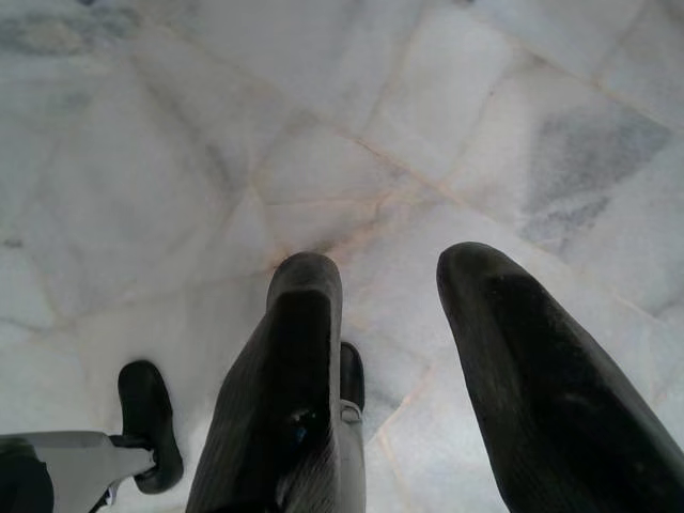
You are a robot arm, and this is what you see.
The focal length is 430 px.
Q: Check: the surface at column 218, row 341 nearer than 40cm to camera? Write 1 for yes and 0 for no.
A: 0
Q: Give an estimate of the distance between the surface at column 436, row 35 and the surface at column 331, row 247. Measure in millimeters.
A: Around 363mm, point to point.
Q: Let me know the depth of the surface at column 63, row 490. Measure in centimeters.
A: I'd say 37.1cm.
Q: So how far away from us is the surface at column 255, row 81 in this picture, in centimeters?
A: 67.4cm.
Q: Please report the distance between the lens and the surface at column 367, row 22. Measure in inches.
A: Roughly 26.3in from the viewpoint.
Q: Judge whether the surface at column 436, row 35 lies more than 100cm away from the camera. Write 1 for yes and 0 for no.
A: 0
